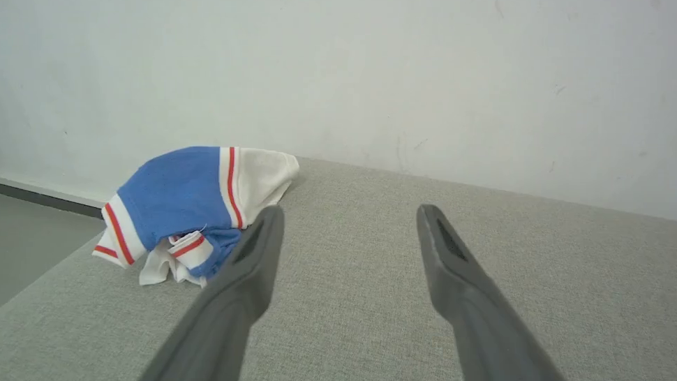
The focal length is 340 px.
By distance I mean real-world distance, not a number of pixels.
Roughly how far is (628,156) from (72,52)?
3.613 feet

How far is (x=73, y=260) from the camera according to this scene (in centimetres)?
35.1

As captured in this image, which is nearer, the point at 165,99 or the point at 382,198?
the point at 382,198

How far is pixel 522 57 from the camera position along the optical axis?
49.1cm

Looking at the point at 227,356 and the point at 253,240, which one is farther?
the point at 253,240

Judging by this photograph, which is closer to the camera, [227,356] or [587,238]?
[227,356]

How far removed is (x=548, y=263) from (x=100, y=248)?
1.280 feet

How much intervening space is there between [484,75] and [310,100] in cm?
30.7

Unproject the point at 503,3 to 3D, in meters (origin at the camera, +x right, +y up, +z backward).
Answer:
(0.238, 0.271, -0.463)

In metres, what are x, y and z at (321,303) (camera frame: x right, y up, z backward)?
(-0.013, -0.089, -0.281)

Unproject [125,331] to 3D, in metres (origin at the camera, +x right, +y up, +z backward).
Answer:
(-0.159, -0.105, -0.272)

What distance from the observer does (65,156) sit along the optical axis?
948mm

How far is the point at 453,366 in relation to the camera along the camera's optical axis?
0.768 ft

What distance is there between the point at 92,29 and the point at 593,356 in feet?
3.11

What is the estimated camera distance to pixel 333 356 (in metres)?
0.24

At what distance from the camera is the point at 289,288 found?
29.5 centimetres

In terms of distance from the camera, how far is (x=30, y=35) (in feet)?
2.53

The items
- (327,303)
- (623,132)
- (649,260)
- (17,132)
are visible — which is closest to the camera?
(327,303)

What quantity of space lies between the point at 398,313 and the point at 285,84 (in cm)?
49.2

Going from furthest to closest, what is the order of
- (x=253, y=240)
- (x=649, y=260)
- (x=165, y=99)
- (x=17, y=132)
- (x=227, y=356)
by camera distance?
(x=17, y=132) → (x=165, y=99) → (x=649, y=260) → (x=253, y=240) → (x=227, y=356)

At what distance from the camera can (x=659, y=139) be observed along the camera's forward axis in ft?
1.59

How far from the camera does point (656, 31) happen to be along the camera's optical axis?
1.373 ft

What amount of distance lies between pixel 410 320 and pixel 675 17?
53.9 centimetres
